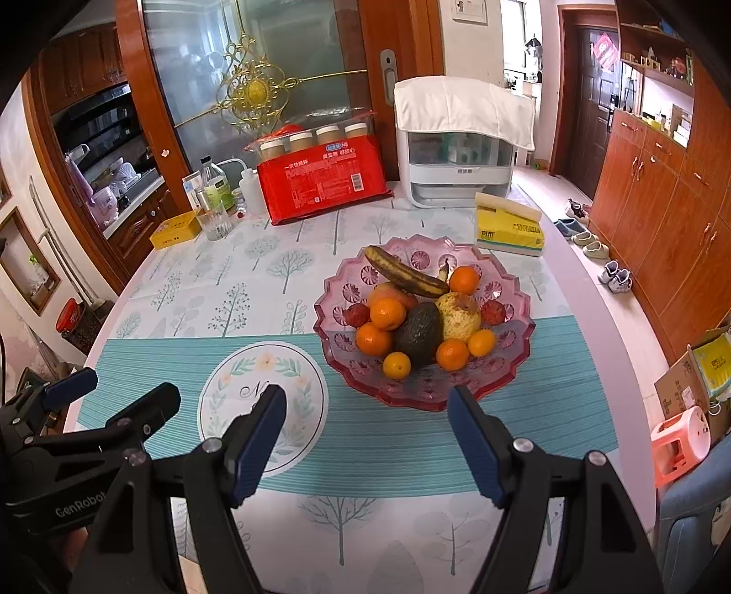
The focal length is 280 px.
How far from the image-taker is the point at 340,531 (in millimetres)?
234

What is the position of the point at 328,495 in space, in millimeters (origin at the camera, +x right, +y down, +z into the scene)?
(-42, 202, 263)

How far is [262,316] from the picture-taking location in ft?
1.458

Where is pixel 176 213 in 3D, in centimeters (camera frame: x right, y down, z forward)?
(-133.5, -71.3, 153.9)

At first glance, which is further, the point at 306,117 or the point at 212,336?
the point at 306,117

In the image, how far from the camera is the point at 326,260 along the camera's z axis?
0.515 metres

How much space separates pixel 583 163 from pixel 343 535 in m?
3.321

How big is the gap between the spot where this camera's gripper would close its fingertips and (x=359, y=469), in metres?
0.205

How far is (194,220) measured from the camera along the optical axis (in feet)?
2.168

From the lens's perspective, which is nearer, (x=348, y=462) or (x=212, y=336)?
(x=348, y=462)

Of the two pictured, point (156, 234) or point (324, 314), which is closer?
point (324, 314)

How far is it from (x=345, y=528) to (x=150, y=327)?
1.755 ft

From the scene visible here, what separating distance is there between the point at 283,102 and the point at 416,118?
1.306 ft

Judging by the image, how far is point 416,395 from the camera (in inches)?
10.94

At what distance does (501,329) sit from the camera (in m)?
0.330

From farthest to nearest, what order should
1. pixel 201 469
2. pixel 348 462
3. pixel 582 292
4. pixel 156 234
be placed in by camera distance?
1. pixel 156 234
2. pixel 582 292
3. pixel 348 462
4. pixel 201 469

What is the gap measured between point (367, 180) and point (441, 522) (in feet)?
2.126

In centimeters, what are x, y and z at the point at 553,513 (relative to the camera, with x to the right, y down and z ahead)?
(21.2, 22.6, 20.2)

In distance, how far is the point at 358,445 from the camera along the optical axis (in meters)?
0.299

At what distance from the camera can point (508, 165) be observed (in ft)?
1.593

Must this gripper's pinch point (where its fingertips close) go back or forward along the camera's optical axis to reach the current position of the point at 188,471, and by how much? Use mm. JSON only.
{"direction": "back", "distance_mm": 71}

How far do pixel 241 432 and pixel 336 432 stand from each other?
9.98 inches

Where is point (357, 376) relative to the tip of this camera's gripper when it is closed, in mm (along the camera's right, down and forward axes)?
(-10, 29, 160)

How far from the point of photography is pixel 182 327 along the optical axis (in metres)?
0.451

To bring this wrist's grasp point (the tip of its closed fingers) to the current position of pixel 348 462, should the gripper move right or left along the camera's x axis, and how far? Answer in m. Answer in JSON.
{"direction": "left", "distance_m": 0.022}

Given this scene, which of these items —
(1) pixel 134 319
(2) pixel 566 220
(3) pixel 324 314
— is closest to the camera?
(3) pixel 324 314

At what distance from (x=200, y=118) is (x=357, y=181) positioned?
53.7 centimetres
